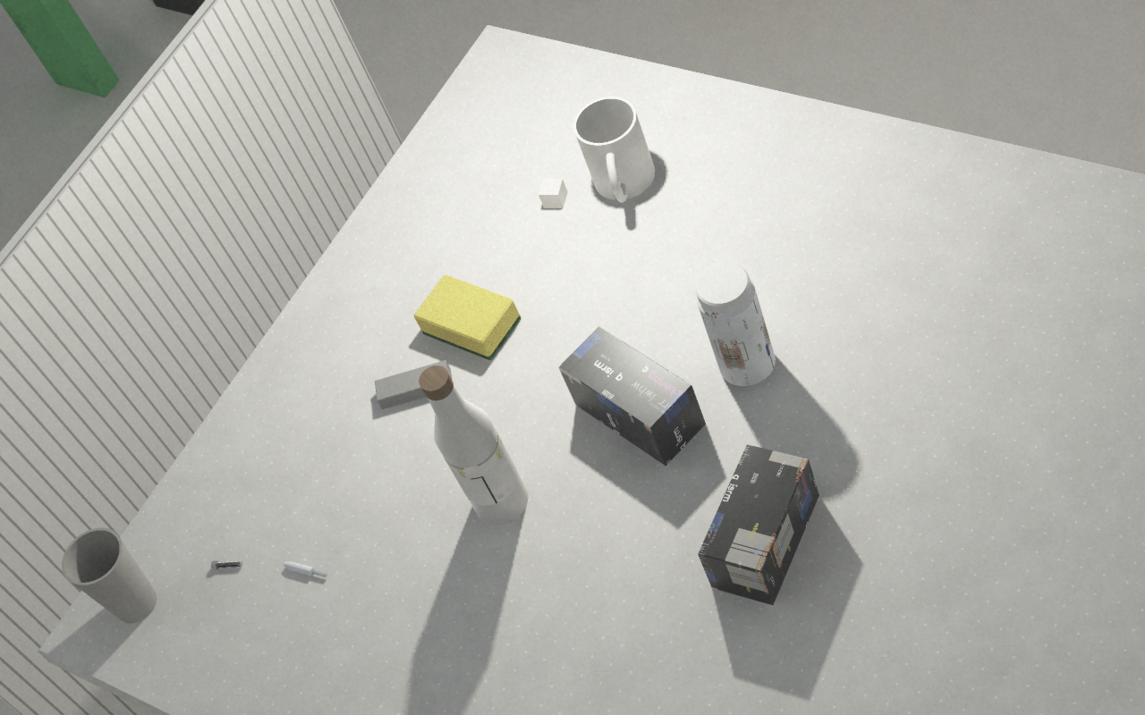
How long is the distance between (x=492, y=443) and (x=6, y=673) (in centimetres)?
90.5

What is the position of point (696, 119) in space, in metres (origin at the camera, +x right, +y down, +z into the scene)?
(0.149, -0.286, 2.213)

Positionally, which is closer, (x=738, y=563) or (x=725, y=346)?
(x=738, y=563)

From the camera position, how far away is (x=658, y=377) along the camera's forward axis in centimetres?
191.1

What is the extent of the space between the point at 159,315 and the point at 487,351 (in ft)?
1.962

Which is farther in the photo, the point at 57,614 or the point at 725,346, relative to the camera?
the point at 57,614

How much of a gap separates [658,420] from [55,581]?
966 mm

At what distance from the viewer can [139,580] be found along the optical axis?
6.435ft

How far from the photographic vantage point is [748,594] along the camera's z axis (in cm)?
181.1

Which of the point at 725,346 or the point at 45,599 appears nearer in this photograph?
the point at 725,346

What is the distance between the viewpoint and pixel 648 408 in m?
1.891

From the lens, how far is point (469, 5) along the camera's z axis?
3.641m

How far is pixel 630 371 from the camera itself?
192.6cm

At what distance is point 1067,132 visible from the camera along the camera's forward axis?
10.069 ft

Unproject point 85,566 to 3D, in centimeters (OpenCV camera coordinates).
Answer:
(-51.9, 22.3, 196.3)

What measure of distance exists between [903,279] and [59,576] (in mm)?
1181

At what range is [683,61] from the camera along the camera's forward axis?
11.148 feet

